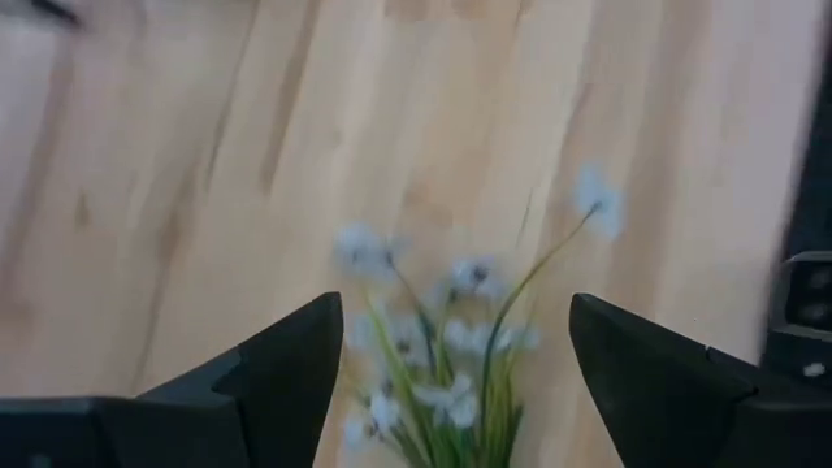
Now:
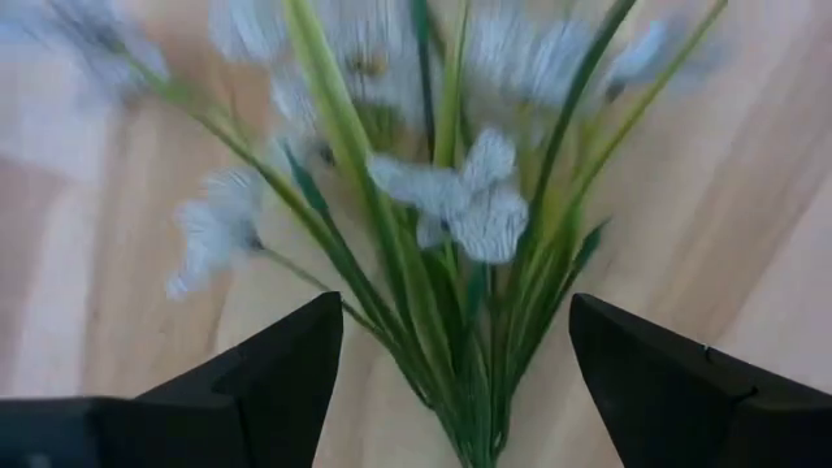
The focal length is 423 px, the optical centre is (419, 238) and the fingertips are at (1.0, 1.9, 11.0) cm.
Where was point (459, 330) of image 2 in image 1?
[456, 459]
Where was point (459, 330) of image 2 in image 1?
[456, 459]
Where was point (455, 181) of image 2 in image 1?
[448, 394]
